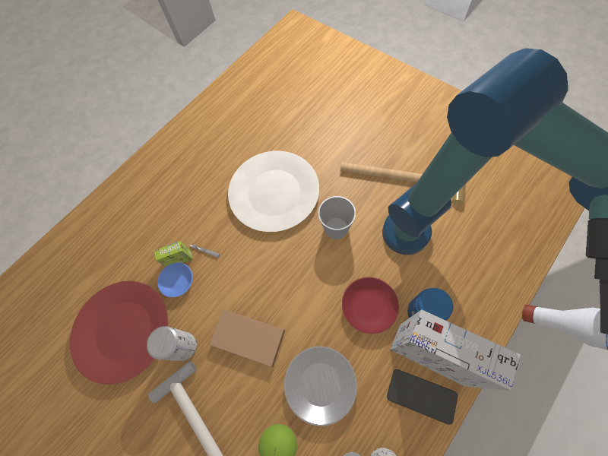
Guess how far the bowl at (370, 305) is from the lens. Use centimetres. No need to be exact. Number only. Answer: 84
The box at (247, 337) is it farther from camera than the plate at (273, 191)? Answer: No.
what is distance between the box at (247, 337) and the bowl at (370, 305)
Use centimetres. No need to be exact. Number only. Answer: 30
So how far is pixel (254, 182) from the plate at (273, 191) (centimetres)? No need to be exact. Number only. Answer: 7
Estimate how far from the lens pixel (87, 99) is. Use centimetres. No need to be exact. Number only. Answer: 212
Identify whichever of pixel (318, 353) and pixel (161, 83) lies farther from the camera. Answer: pixel (161, 83)
For pixel (254, 182) and pixel (153, 328), whose distance to the camera is larger? Answer: pixel (254, 182)
Tell me how far into the scene pixel (488, 437) sits, measured from the camera. Use centimetres. No need to be exact. Number only. Answer: 109
